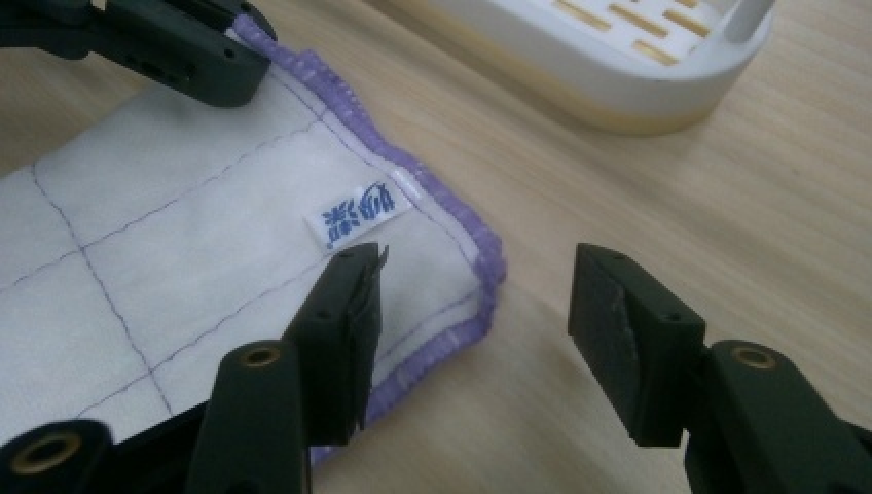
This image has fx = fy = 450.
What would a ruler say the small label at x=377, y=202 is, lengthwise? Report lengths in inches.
1.0

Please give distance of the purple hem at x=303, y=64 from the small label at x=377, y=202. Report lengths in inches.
2.1

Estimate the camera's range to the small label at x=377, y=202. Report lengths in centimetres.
12.4

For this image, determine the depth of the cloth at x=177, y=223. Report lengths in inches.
5.2

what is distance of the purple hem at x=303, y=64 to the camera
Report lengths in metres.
0.140

